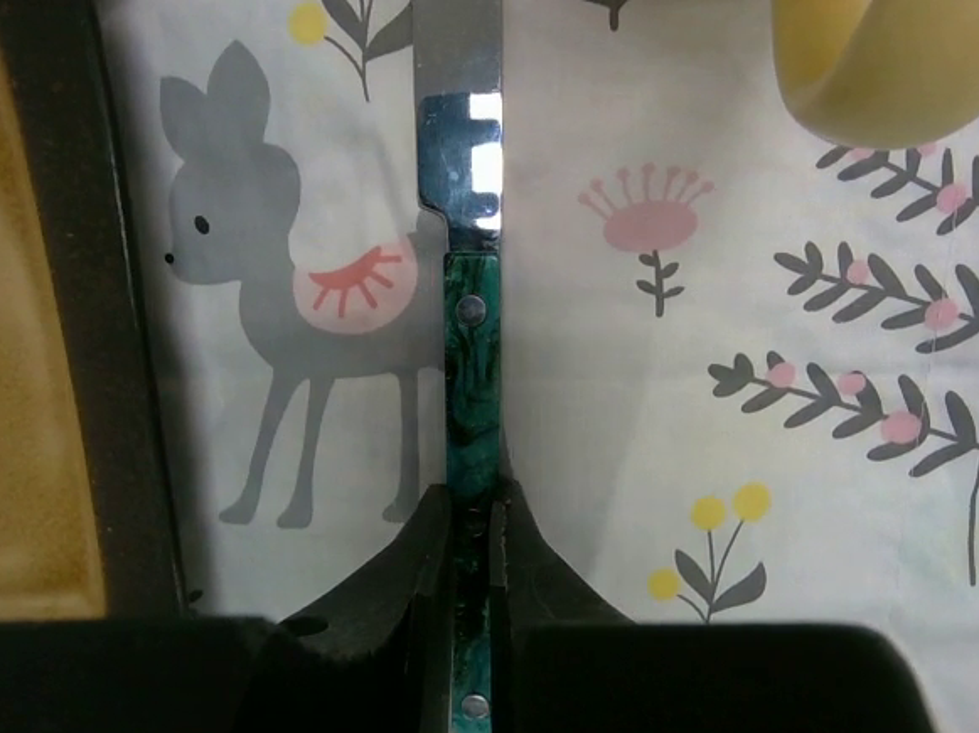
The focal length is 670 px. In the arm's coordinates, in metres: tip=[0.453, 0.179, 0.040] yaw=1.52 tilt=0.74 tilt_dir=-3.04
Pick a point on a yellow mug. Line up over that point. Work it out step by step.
Yellow mug: pixel (878, 74)
Where the gripper would land: (478, 495)
Gap right in the image ≈ 0.048 m
Gap up in the image ≈ 0.060 m
Image right, in the arm's axes = (cos(yaw), sin(yaw)) = (cos(1.52), sin(1.52)) = (0.051, 0.999)
Image up, in the arm's axes = (-sin(yaw), cos(yaw)) = (-0.999, 0.051)
Move = gap right × image right + gap up × image up = 0.048 × (0.051, 0.999) + 0.060 × (-0.999, 0.051) = (-0.057, 0.051) m
Goal = tip + move = (0.453, 0.179) + (-0.057, 0.051) = (0.396, 0.230) m
Distance to move = √((-0.057)² + 0.051²) = 0.076 m
Already lined up (within 0.02 m)? 0.076 ≥ 0.02, so no
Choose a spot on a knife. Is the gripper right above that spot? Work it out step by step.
Knife: pixel (455, 32)
Where the gripper would land: (478, 495)
Gap right in the image ≈ -0.002 m
Gap up in the image ≈ 0.094 m
Image right, in the arm's axes = (cos(yaw), sin(yaw)) = (cos(1.52), sin(1.52)) = (0.051, 0.999)
Image up, in the arm's axes = (-sin(yaw), cos(yaw)) = (-0.999, 0.051)
Move = gap right × image right + gap up × image up = -0.002 × (0.051, 0.999) + 0.094 × (-0.999, 0.051) = (-0.094, 0.003) m
Goal = tip + move = (0.453, 0.179) + (-0.094, 0.003) = (0.359, 0.182) m
Distance to move = √((-0.094)² + 0.003²) = 0.094 m
Lined up (within 0.02 m)? 0.094 ≥ 0.02, so no
